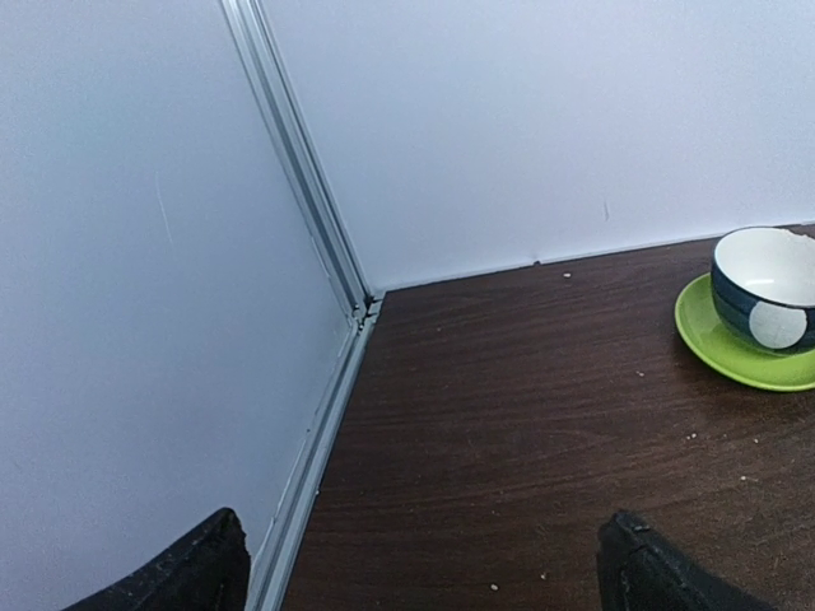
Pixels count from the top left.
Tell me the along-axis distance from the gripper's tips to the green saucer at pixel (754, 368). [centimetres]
Something like 14.0 centimetres.
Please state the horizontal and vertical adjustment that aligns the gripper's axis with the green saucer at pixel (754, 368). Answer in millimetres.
The gripper should go 234 millimetres right and 43 millimetres down.
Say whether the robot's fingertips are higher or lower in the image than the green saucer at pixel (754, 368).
The robot's fingertips are lower in the image.
